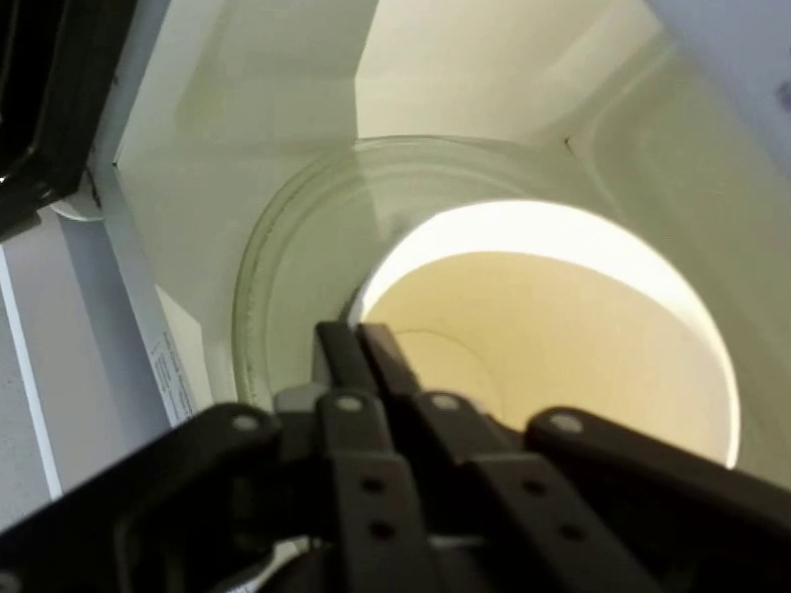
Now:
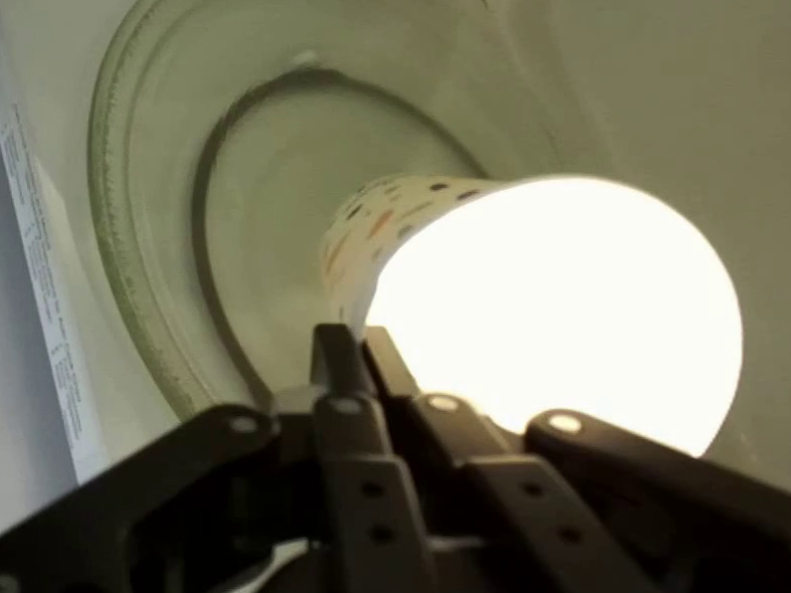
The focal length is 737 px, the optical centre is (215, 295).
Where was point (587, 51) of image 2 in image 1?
[681, 178]
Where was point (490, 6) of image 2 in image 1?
[575, 147]
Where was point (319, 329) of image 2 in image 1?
on the gripper
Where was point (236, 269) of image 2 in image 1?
hidden
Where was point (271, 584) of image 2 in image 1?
on the gripper
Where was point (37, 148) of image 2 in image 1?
[190, 370]
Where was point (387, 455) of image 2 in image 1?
on the gripper
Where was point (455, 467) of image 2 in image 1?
on the gripper
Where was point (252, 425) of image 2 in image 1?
on the gripper
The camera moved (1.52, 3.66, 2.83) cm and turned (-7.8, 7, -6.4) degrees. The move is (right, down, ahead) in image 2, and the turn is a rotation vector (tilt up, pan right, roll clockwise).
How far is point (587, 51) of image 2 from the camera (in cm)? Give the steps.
Same point in image 1: (681, 178)
Lens distortion: small
Corrected for the turn = (681, 178) rotated by (7.8, -7, 6.4) degrees = (588, 130)
Disparity in y = 130 - 51 = 79 px
Pixels from centre = 130 - 295 = -165 px
Depth = (focal length · move down - pixels from centre · move ahead) / disparity = (737 · 3.66 - (-165) · 2.83) / 79 = (2697.42 - (-466.95)) / 79 = 3164.37 / 79 = 40.1 cm
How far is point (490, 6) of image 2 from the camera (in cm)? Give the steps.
Same point in image 1: (575, 147)
Lens distortion: small
Corrected for the turn = (575, 147) rotated by (7.8, -7, 6.4) degrees = (498, 86)
Disparity in y = 86 - 6 = 80 px
Pixels from centre = 86 - 295 = -209 px
Depth = (focal length · move down - pixels from centre · move ahead) / disparity = (737 · 3.66 - (-209) · 2.83) / 80 = (2697.42 - (-591.47)) / 80 = 3288.89 / 80 = 41.1 cm
